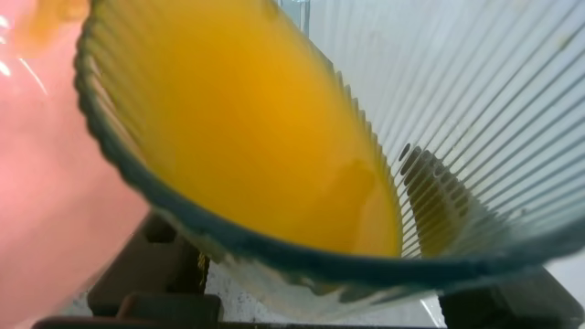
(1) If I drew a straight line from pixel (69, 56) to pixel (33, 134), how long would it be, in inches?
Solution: About 1.4in.
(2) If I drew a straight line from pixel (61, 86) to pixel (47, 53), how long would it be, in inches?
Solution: About 0.5in.
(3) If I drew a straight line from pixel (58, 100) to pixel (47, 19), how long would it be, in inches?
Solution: About 1.2in.
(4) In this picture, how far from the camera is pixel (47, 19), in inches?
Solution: 4.6in or so.
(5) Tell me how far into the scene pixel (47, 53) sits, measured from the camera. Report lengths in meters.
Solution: About 0.121m.
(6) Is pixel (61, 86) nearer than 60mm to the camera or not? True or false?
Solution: false
